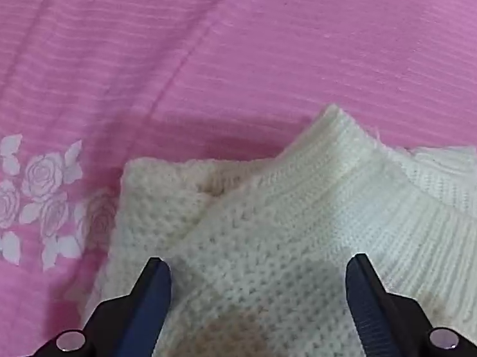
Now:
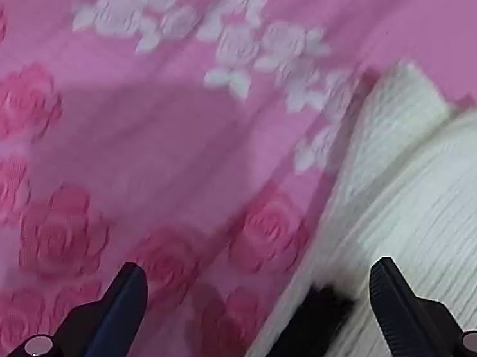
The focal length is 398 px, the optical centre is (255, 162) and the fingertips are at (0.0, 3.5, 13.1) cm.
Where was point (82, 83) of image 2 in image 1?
out of view
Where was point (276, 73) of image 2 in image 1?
[40, 219]
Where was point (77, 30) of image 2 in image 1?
out of view
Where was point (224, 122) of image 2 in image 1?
[6, 290]
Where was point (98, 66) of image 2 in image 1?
out of view
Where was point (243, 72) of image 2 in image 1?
[12, 231]
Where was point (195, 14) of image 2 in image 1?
out of view
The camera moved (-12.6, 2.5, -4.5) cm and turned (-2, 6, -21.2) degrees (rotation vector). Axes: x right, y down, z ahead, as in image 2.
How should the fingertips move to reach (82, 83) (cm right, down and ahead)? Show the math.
Match in image 1: out of view, so can't triangulate
Depth: about 16.8 cm
Right of the camera: about -8.0 cm
Down from the camera: about -3.7 cm
Offset = (right, down, depth) - fingertips = (-8.0, -3.7, 16.8) - (0.0, 3.5, 13.1) = (-8.0, -7.2, 3.7) cm
Would the fingertips close on that exact spot? no
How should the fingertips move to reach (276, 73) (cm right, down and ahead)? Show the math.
Match in image 1: (40, 219)
Lens distortion: too large to triangulate
Depth: about 19.4 cm
Right of the camera = (x - centre x) * depth / focal length = (276 - 255) * 19.4 / 398 = 1.0 cm
Down from the camera = (y - centre y) * depth / focal length = (73 - 162) * 19.4 / 398 = -4.3 cm
Offset = (right, down, depth) - fingertips = (1.0, -4.3, 19.4) - (0.0, 3.5, 13.1) = (1.0, -7.8, 6.3) cm
Would the fingertips close on that exact spot? no
